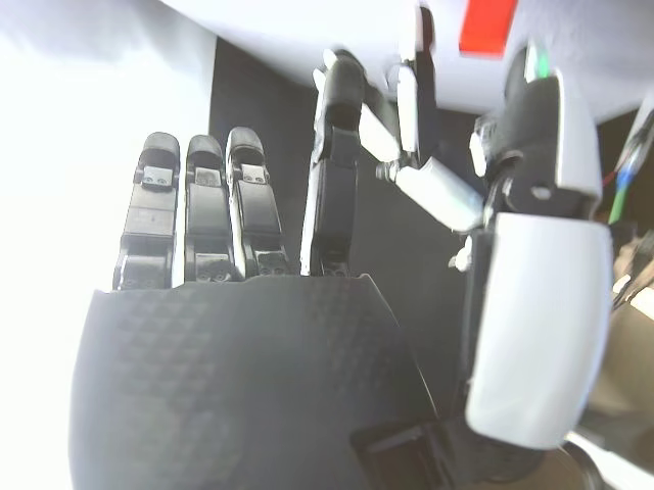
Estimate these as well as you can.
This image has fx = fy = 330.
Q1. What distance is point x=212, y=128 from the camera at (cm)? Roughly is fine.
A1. 52 cm

